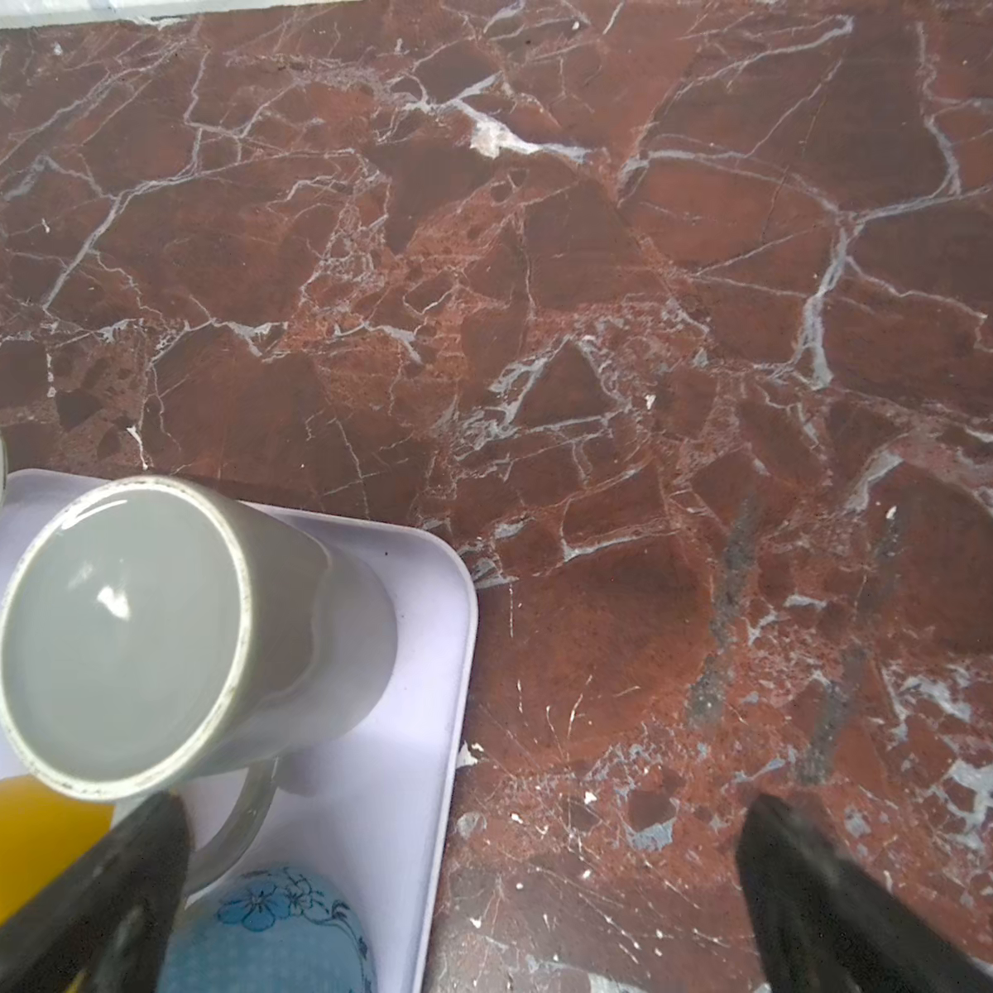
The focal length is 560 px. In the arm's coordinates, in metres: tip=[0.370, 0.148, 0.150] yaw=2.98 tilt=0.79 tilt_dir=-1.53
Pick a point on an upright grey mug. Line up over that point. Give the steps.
Upright grey mug: pixel (128, 636)
Going straight down, the gripper lands at: (519, 741)
Gap right in the picture ≈ -0.089 m
Gap up in the picture ≈ 0.032 m
Picture right, in the arm's axes = (cos(yaw), sin(yaw)) = (cos(2.98), sin(2.98)) = (-0.987, 0.161)
Picture up, in the arm's axes = (-sin(yaw), cos(yaw)) = (-0.161, -0.987)
Move = gap right · picture right + gap up · picture up = -0.089 · (-0.987, 0.161) + 0.032 · (-0.161, -0.987) = (0.083, -0.046) m
New position = tip + move = (0.370, 0.148) + (0.083, -0.046) = (0.453, 0.102) m
Distance to move = √(0.083² + (-0.046)²) = 0.095 m
Lined up before moving (within 0.02 m)? 0.095 ≥ 0.02, so no
